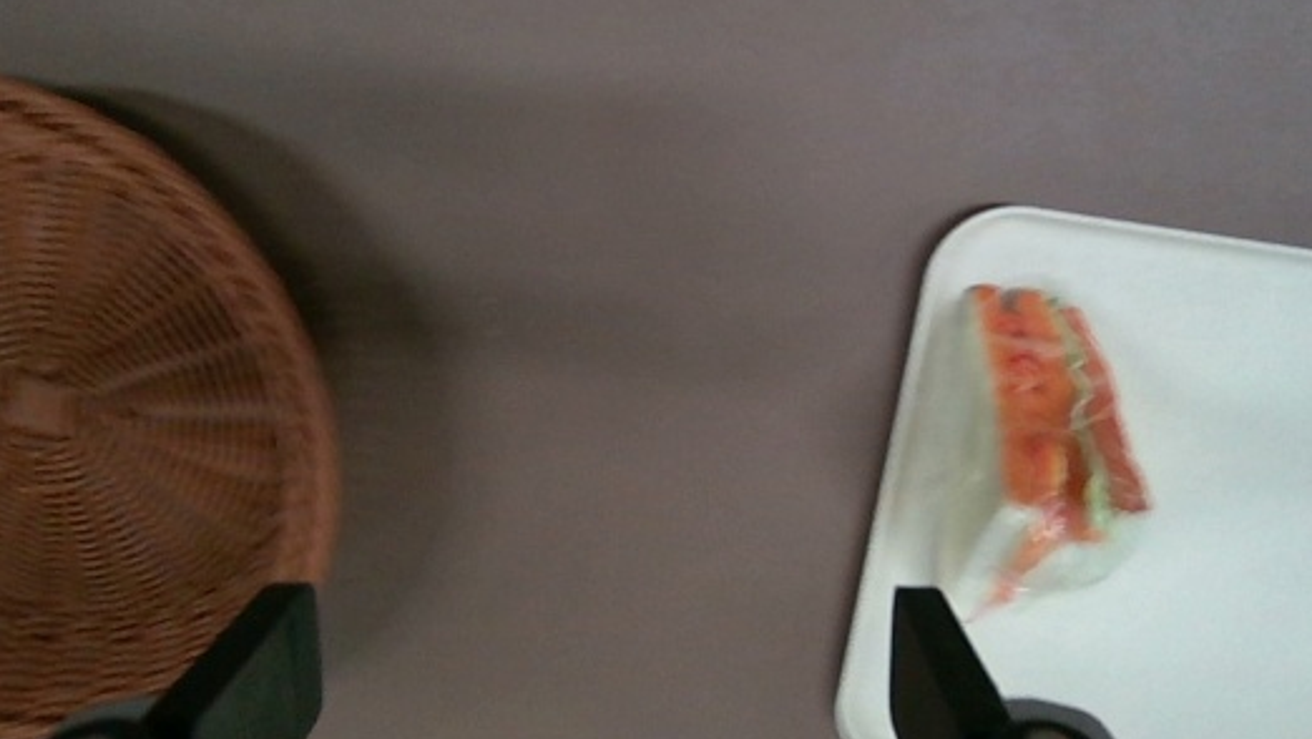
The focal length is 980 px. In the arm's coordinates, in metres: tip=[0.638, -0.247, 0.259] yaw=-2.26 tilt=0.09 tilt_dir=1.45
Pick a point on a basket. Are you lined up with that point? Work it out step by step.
Basket: pixel (51, 423)
Where the gripper would land: (699, 278)
Offset right in the image ≈ -0.288 m
Offset up in the image ≈ -0.065 m
Image right, in the arm's axes = (cos(yaw), sin(yaw)) = (cos(-2.26), sin(-2.26)) = (-0.636, -0.772)
Image up, in the arm's axes = (-sin(yaw), cos(yaw)) = (0.772, -0.636)
Move = offset right * image right + offset up * image up = -0.288 * (-0.636, -0.772) + (-0.065) * (0.772, -0.636) = (0.133, 0.264) m
New position = tip + move = (0.638, -0.247) + (0.133, 0.264) = (0.771, 0.017) m
Length of the move = sqrt(0.133^2 + 0.264^2) = 0.296 m
Lined up (within 0.02 m)? 0.296 >= 0.02, so no
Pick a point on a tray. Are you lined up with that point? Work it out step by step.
Tray: pixel (1310, 546)
Where the gripper would land: (699, 278)
Offset right in the image ≈ 0.262 m
Offset up in the image ≈ -0.116 m
Image right, in the arm's axes = (cos(yaw), sin(yaw)) = (cos(-2.26), sin(-2.26)) = (-0.636, -0.772)
Image up, in the arm's axes = (-sin(yaw), cos(yaw)) = (0.772, -0.636)
Move = offset right * image right + offset up * image up = 0.262 * (-0.636, -0.772) + (-0.116) * (0.772, -0.636) = (-0.256, -0.128) m
New position = tip + move = (0.638, -0.247) + (-0.256, -0.128) = (0.382, -0.375) m
Length of the move = sqrt((-0.256)^2 + (-0.128)^2) = 0.286 m
Lined up (within 0.02 m)? 0.286 >= 0.02, so no
